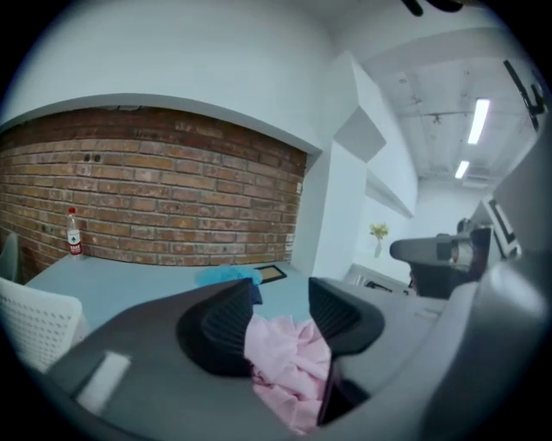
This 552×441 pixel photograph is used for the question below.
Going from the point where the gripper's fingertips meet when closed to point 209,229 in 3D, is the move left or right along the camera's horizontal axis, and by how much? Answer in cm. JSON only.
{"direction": "left", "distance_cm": 31.3}

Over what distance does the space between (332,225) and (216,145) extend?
691 millimetres

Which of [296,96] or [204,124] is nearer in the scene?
[204,124]

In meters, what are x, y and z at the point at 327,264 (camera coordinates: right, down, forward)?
(0.291, 0.285, 0.695)

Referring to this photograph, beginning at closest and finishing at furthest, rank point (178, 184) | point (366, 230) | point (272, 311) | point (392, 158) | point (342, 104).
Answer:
point (272, 311) → point (178, 184) → point (342, 104) → point (366, 230) → point (392, 158)

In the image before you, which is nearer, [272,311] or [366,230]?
[272,311]

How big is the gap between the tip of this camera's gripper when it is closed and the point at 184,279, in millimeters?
529

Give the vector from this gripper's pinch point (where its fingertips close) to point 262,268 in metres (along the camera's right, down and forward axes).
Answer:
(-0.078, 0.213, 0.515)

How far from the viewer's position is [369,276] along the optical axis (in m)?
0.718

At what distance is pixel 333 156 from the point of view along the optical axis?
60.7 centimetres

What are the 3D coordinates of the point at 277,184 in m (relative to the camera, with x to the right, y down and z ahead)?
(0.003, -0.166, 0.688)

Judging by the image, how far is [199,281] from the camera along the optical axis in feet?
1.435

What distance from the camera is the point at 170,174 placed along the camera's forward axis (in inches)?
17.14

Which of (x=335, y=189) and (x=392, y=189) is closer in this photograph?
(x=335, y=189)

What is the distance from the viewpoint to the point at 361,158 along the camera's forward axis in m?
0.746

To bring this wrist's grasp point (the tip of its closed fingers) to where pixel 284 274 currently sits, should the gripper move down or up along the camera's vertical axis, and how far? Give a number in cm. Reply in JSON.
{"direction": "down", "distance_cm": 23.2}

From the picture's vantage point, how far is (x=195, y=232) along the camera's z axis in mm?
518

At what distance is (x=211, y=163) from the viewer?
51.4cm

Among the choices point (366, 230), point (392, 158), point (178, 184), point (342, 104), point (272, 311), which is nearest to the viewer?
point (272, 311)

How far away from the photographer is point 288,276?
0.600 m

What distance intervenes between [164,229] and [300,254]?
698 mm

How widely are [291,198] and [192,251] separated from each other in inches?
22.69

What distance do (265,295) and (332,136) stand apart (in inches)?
31.42

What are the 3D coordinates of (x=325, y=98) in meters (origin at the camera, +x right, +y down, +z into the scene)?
(0.289, -0.694, 0.589)

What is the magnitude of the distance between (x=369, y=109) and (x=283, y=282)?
98.0 centimetres

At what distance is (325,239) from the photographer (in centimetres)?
65.3

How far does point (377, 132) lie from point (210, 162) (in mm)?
911
